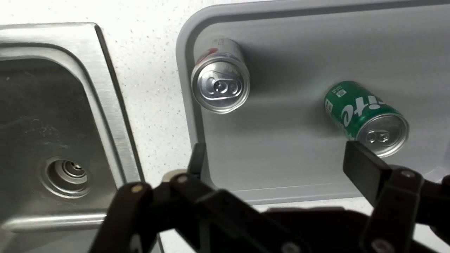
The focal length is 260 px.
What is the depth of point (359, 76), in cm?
34.6
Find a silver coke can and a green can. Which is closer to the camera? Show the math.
Silver coke can: pixel (220, 76), depth ≈ 23.3 cm
Green can: pixel (372, 123), depth ≈ 26.2 cm
Depths: 23.3 < 26.2
Answer: silver coke can
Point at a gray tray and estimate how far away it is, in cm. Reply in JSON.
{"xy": [316, 43], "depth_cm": 32.6}
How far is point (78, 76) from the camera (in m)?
0.342
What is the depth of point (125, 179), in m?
0.415
